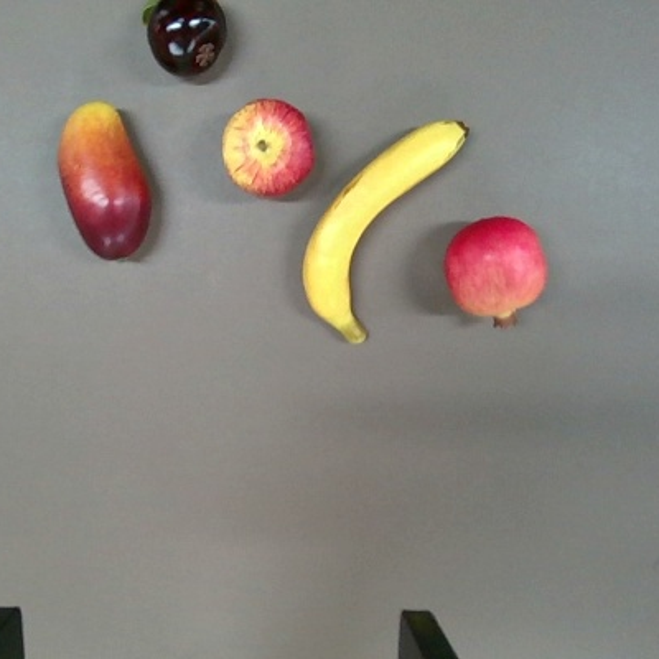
Operator: If a divider is placed between the banana and the apple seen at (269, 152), on which side of it in the image does the banana end up, left or right?
[1] left
[2] right
Robot: 2
Operator: Would nudging the banana a little to the right in the camera's view make the gap between the banana and the gripper larger or smaller?
[1] smaller
[2] larger
Robot: 2
